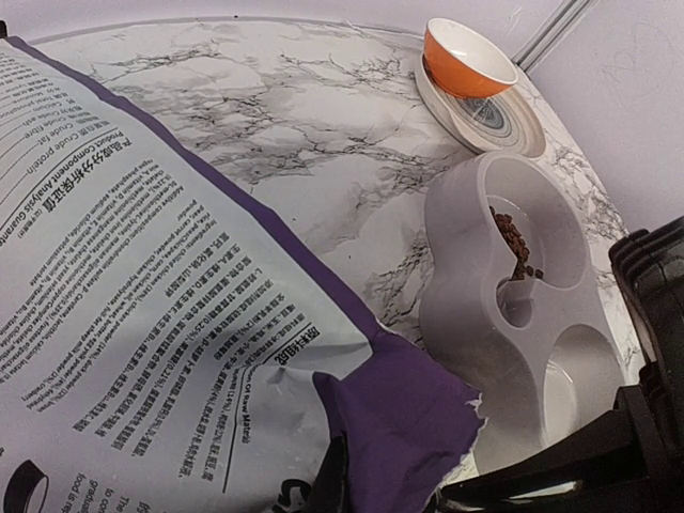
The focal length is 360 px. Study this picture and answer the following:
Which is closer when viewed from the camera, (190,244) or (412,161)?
(190,244)

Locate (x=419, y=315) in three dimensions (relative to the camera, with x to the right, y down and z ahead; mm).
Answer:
(49, 36, 244)

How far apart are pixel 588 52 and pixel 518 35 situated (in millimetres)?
135

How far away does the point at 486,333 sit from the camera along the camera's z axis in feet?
0.665

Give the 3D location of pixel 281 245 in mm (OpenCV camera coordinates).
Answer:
(-23, -6, 124)

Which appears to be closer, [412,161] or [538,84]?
[412,161]

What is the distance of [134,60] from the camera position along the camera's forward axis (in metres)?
0.248

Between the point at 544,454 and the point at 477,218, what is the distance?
169 mm

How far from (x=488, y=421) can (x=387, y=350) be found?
13.1cm

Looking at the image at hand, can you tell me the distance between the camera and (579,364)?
0.846 ft

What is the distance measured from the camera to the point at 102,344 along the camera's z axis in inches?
3.63

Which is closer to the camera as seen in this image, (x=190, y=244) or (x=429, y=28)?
(x=190, y=244)

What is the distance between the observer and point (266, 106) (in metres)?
0.275

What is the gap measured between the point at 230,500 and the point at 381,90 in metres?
0.361

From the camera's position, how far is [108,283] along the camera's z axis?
0.098 m

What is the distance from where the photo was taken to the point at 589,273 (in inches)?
10.31

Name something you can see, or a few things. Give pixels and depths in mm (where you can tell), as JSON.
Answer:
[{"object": "grey feeder", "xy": [460, 321], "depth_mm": 215}, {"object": "food", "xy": [515, 244]}, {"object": "bag", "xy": [160, 321], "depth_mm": 104}, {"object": "striped plate", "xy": [502, 123], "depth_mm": 386}, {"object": "orange bowl", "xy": [467, 59]}]

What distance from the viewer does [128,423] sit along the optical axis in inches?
3.17
